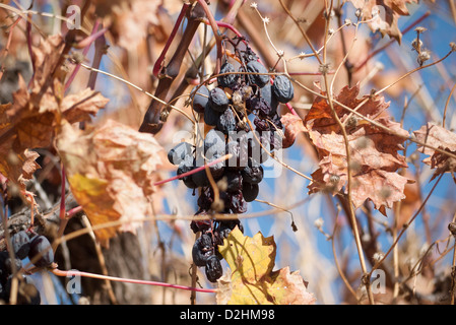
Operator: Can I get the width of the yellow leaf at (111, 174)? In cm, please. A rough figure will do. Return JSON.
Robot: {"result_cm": 7}
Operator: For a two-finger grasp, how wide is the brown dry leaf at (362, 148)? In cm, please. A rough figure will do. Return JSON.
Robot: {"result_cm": 8}
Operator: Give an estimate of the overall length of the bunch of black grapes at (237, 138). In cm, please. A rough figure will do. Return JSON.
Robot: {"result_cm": 15}
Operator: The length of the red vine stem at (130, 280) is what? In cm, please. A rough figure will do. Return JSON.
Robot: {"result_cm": 11}
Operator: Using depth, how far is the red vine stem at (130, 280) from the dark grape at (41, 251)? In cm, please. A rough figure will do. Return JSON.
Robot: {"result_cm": 6}
